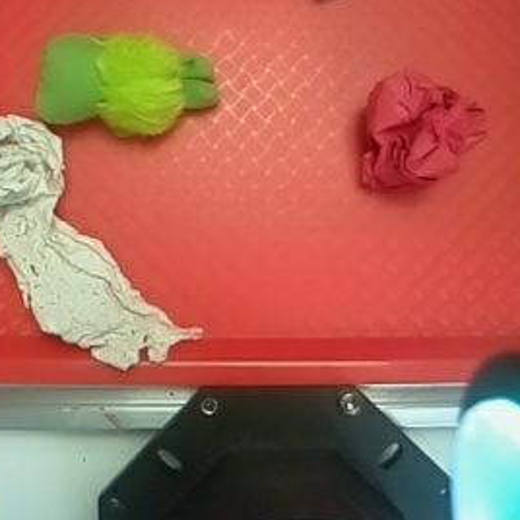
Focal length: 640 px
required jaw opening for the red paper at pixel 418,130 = 5 cm
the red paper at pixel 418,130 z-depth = 26 cm
